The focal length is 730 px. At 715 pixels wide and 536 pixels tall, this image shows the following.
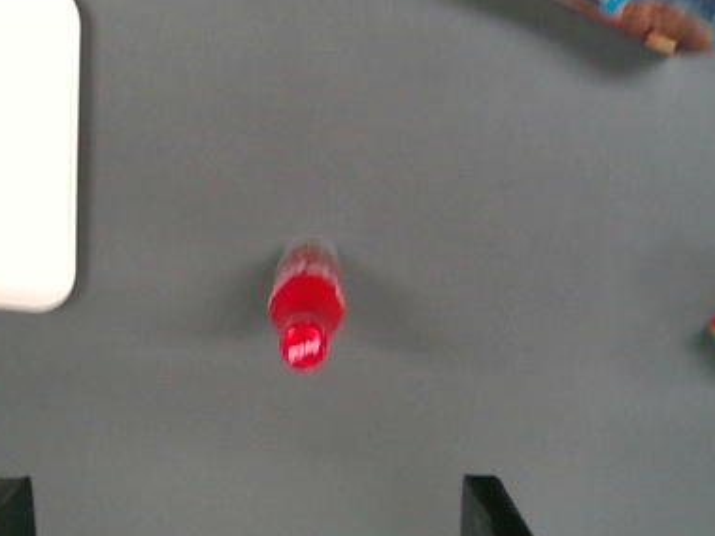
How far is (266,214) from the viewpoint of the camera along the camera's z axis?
0.592 m

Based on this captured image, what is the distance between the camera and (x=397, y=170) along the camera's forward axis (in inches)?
23.25

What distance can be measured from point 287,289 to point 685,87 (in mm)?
357

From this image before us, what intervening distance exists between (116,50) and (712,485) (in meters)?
0.636

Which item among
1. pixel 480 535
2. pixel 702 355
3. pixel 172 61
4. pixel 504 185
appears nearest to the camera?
pixel 480 535

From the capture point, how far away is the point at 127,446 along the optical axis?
63.6 centimetres

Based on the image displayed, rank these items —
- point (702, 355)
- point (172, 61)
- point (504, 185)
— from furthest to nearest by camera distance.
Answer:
point (702, 355)
point (504, 185)
point (172, 61)

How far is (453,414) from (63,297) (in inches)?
13.74

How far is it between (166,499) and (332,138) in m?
0.356

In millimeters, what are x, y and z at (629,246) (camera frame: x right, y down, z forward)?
(222, -19, 621)

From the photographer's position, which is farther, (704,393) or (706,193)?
(704,393)

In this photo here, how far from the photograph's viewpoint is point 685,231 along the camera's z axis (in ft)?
2.037

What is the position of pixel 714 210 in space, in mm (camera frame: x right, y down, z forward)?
(288, -48, 618)

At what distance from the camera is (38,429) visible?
62.6 cm

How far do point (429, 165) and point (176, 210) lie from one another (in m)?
0.209

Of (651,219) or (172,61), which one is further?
(651,219)

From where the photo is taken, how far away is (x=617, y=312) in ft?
2.083

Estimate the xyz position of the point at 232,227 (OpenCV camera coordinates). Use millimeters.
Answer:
(-103, -34, 593)

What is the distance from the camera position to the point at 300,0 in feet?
1.808

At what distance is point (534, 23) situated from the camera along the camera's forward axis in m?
0.569

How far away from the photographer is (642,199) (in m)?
0.611

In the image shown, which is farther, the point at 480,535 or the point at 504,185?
the point at 504,185

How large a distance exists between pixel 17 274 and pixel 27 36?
7.67 inches
